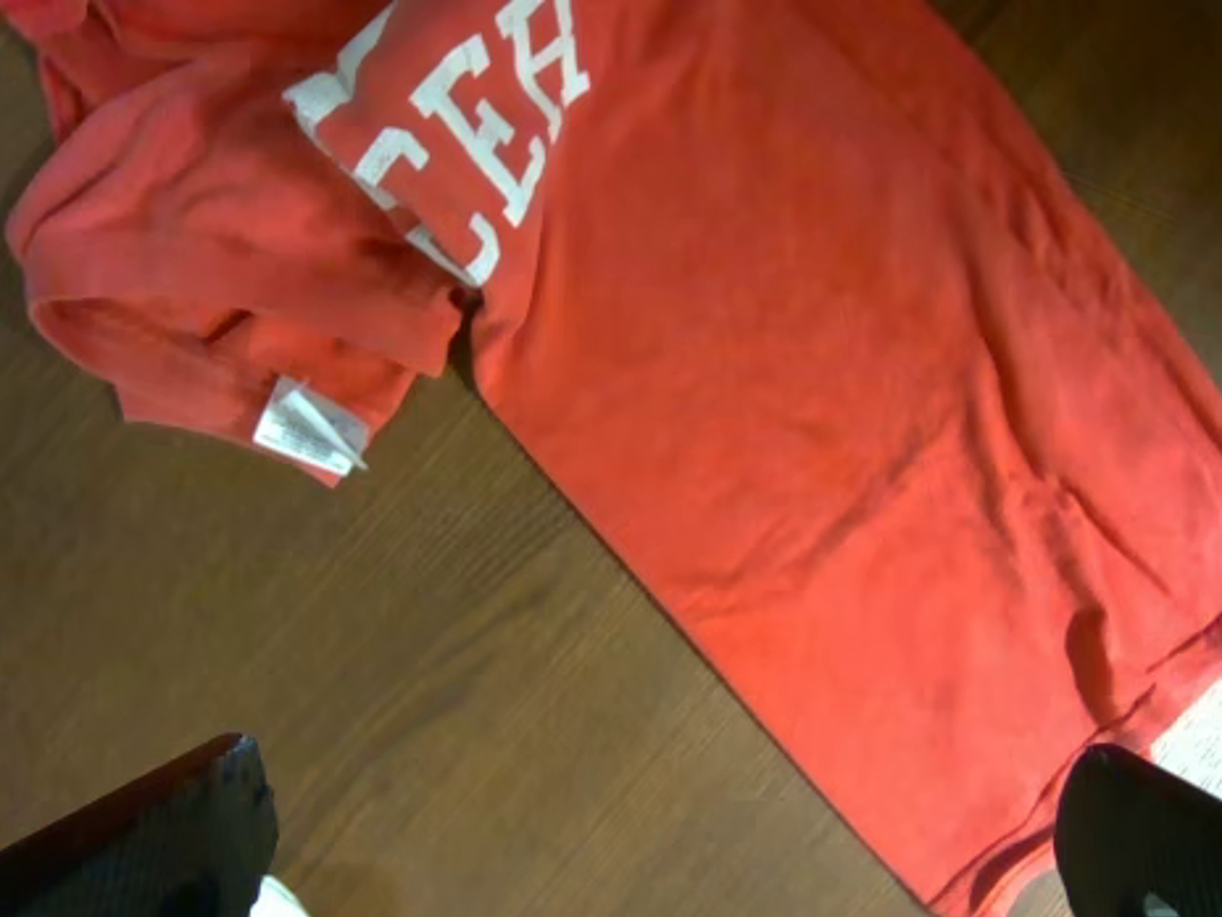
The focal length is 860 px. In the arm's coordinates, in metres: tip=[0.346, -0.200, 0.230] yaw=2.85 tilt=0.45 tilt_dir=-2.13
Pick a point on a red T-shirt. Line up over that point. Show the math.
Red T-shirt: pixel (838, 370)
Where the gripper would land: (589, 565)
Offset right in the image ≈ 0.097 m
Offset up in the image ≈ 0.076 m
Image right, in the arm's axes = (cos(yaw), sin(yaw)) = (cos(2.85), sin(2.85)) = (-0.958, 0.287)
Image up, in the arm's axes = (-sin(yaw), cos(yaw)) = (-0.287, -0.958)
Move = offset right × image right + offset up × image up = 0.097 × (-0.958, 0.287) + 0.076 × (-0.287, -0.958) = (-0.115, -0.045) m
Target = tip + move = (0.346, -0.200) + (-0.115, -0.045) = (0.231, -0.245) m
Distance to move = √((-0.115)² + (-0.045)²) = 0.123 m
Lined up before the move (within 0.02 m)? 0.123 ≥ 0.02, so no
